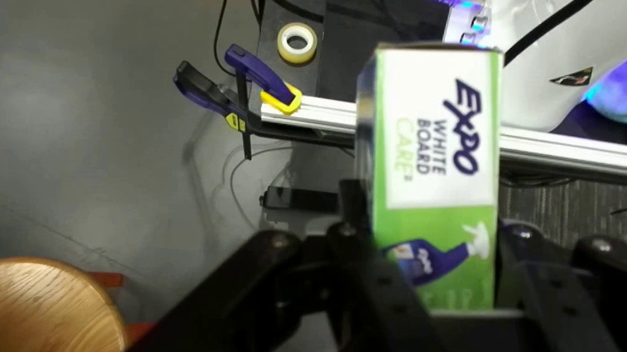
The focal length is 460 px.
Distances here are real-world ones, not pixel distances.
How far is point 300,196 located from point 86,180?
2.205 ft

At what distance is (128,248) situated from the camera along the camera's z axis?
1400 mm

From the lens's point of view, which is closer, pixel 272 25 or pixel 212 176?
pixel 272 25

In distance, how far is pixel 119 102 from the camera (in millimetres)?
1535

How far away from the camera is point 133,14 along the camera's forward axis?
1629mm

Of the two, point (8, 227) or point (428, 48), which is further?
point (8, 227)

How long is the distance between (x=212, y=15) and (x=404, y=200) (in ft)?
5.51

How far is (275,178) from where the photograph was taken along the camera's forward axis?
1.49 meters

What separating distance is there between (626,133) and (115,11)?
5.327 feet

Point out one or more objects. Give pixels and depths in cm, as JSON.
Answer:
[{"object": "clamp", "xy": [266, 80], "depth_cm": 44.3}, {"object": "tape roll", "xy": [296, 42], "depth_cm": 53.6}, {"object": "round wooden stool", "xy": [21, 327], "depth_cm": 67.5}]

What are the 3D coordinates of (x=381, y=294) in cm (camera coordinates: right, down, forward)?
(1.4, 2.4, 9.3)

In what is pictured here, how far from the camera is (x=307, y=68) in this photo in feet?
1.73

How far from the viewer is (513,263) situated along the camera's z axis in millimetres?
117

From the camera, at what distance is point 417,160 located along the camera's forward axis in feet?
0.42

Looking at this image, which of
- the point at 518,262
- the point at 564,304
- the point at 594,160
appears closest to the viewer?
the point at 564,304

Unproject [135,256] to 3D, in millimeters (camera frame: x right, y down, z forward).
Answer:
(-531, 239, 1393)

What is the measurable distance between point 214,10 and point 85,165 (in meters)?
0.70

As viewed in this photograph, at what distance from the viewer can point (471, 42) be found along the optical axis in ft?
1.62
